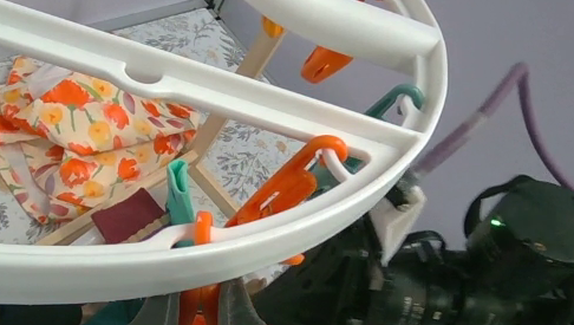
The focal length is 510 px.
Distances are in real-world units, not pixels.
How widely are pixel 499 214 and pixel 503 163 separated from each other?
21.16 inches

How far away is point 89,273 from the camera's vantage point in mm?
99

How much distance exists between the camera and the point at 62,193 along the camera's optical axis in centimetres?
58.6

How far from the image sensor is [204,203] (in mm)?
715

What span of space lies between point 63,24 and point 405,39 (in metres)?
0.140

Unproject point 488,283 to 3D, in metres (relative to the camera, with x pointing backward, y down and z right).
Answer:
(-0.337, 0.077, 0.126)

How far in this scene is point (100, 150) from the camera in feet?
2.032

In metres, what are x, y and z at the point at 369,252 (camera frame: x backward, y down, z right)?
(-0.330, 0.058, 0.051)

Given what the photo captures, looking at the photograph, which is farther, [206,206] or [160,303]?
[206,206]

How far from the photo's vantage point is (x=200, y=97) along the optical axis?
6.06 inches

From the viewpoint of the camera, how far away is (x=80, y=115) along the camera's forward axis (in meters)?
0.610

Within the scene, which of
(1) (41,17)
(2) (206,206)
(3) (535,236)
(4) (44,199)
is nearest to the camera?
(1) (41,17)

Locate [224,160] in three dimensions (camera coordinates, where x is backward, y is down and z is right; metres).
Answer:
(-0.783, -0.003, -0.098)

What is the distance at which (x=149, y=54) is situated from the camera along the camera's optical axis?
151 mm

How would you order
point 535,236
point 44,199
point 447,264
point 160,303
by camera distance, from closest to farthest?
point 160,303
point 535,236
point 447,264
point 44,199

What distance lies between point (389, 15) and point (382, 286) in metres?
0.174

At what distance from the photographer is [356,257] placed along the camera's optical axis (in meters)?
0.330

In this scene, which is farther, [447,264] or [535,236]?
[447,264]

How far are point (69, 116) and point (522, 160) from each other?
0.638 meters

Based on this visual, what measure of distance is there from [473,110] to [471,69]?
0.061m

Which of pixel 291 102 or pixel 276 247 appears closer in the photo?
pixel 276 247

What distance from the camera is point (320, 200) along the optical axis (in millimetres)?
141
